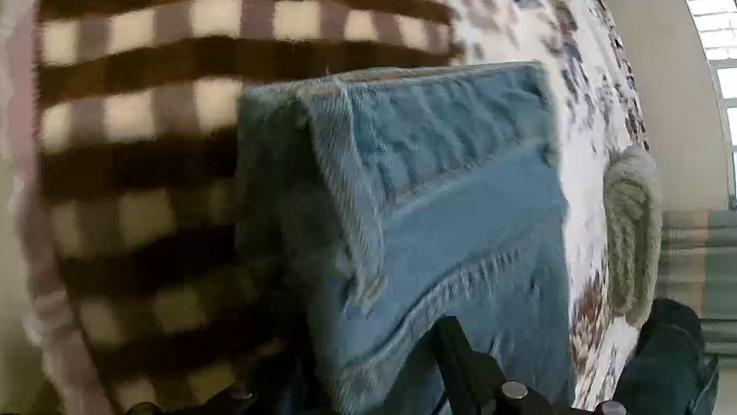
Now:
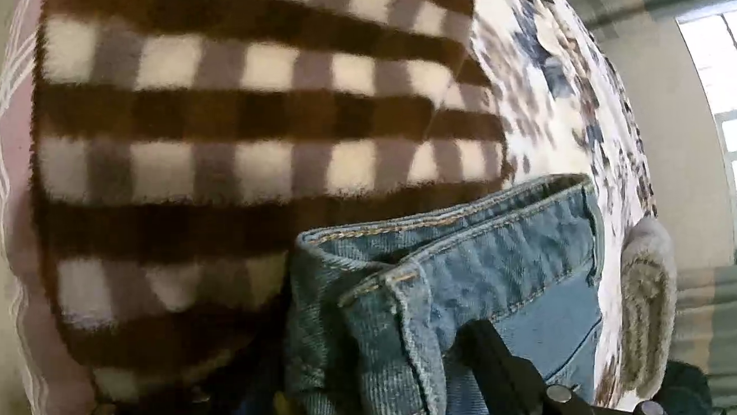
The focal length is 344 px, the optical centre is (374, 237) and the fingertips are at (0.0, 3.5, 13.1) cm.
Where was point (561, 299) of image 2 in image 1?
[516, 168]
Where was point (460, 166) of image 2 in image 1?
[400, 34]
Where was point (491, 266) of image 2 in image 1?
[441, 116]
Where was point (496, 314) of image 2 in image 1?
[451, 168]
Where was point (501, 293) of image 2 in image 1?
[455, 147]
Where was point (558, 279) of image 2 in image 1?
[509, 143]
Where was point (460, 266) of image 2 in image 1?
[406, 109]
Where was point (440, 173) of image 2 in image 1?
[378, 36]
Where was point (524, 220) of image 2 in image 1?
[471, 80]
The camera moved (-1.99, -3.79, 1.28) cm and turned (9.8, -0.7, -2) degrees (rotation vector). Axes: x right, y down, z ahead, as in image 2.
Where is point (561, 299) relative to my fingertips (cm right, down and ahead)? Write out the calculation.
In image 1: (516, 168)
Lens distortion: too large to triangulate
Estimated depth ≈ 14.2 cm
Right of the camera ≈ 8.7 cm
Down from the camera ≈ 2.9 cm
From the fingertips = (right, down, depth) - fingertips = (8.7, 2.9, 14.2) - (0.0, 3.5, 13.1) = (8.7, -0.6, 1.1) cm
Between the fingers? no
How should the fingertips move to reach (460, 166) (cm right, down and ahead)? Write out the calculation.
In image 1: (400, 34)
Lens distortion: too large to triangulate
Estimated depth ≈ 13.7 cm
Right of the camera ≈ 3.6 cm
Down from the camera ≈ -2.9 cm
From the fingertips = (right, down, depth) - fingertips = (3.6, -2.9, 13.7) - (0.0, 3.5, 13.1) = (3.6, -6.4, 0.6) cm
Between the fingers? no
